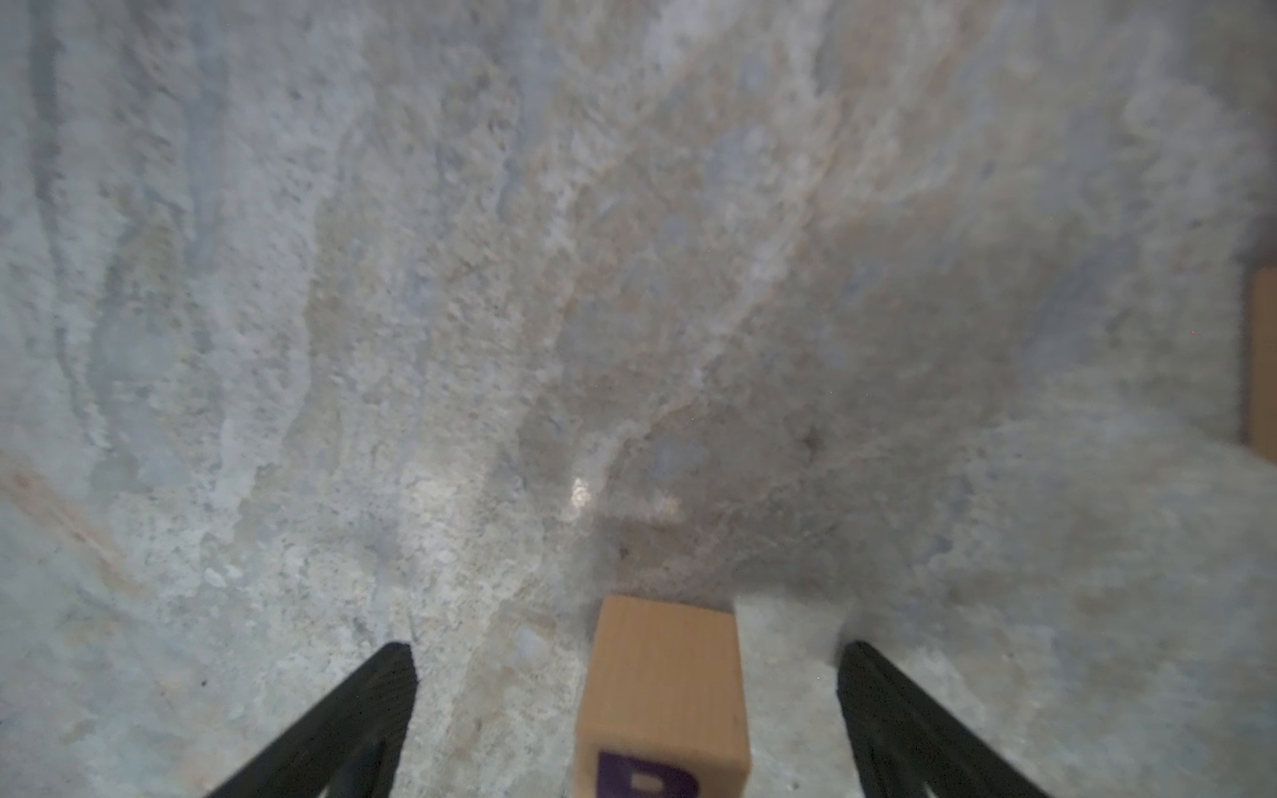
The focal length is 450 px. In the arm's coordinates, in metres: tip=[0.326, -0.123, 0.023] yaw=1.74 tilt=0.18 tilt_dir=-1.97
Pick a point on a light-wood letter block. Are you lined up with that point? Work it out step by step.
Light-wood letter block: pixel (664, 684)
Going straight down, the gripper lands at: (630, 658)
Offset right in the image ≈ 0.008 m
Offset up in the image ≈ 0.008 m (measured in the arm's xy plane; from this camera angle, the point appears below the landing spot)
Image right, in the arm's axes = (cos(yaw), sin(yaw)) = (cos(1.74), sin(1.74)) = (-0.168, 0.986)
Image up, in the arm's axes = (-sin(yaw), cos(yaw)) = (-0.986, -0.168)
Move = offset right × image right + offset up × image up = 0.008 × (-0.168, 0.986) + 0.008 × (-0.986, -0.168) = (-0.009, 0.007) m
Goal = tip + move = (0.326, -0.123) + (-0.009, 0.007) = (0.317, -0.116) m
Length of the move = √((-0.009)² + 0.007²) = 0.011 m
Lined up (within 0.02 m)? 0.011 < 0.02, so yes
